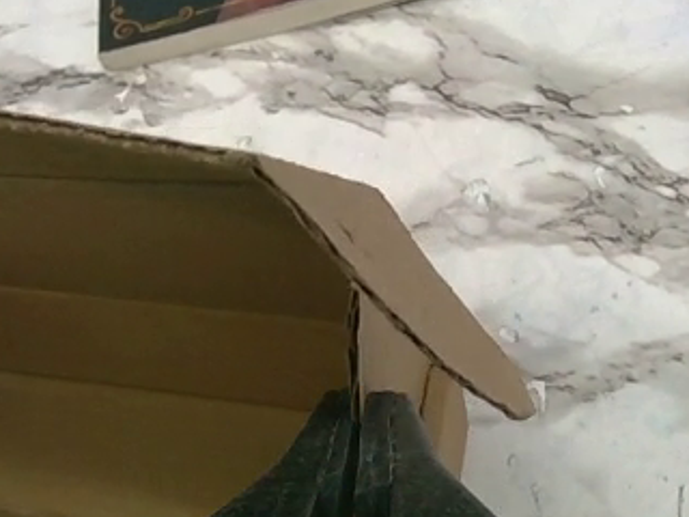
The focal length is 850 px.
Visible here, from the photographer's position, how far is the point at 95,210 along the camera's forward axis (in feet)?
0.55

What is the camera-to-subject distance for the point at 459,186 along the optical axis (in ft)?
0.94

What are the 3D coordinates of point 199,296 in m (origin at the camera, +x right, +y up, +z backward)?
(-0.033, -0.009, -0.200)

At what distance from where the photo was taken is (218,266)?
7.14 inches

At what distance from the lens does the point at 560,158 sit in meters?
0.28

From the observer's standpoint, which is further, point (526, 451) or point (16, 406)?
point (16, 406)

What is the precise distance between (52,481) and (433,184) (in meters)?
0.15

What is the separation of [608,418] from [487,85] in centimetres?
13.0

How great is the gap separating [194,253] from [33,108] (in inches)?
7.82

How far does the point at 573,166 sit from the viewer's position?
281mm

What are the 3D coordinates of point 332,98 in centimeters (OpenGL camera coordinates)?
(-0.4, 5.8, -31.5)

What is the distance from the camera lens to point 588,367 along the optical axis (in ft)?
0.81

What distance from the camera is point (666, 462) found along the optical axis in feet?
0.75

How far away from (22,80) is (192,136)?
0.08 m

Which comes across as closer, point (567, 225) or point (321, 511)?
point (321, 511)

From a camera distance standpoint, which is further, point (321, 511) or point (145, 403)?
point (145, 403)

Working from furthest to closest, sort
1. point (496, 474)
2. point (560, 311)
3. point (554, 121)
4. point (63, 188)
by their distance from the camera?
point (554, 121)
point (560, 311)
point (496, 474)
point (63, 188)

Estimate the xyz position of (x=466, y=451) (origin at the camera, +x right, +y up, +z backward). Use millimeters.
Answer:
(35, -56, -241)

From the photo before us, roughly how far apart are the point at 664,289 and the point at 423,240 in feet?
0.25

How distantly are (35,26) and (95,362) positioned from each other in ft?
0.58

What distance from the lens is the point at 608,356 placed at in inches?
9.71

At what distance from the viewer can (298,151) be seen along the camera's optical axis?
1.006 feet

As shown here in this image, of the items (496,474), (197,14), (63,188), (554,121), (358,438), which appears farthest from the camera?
(197,14)
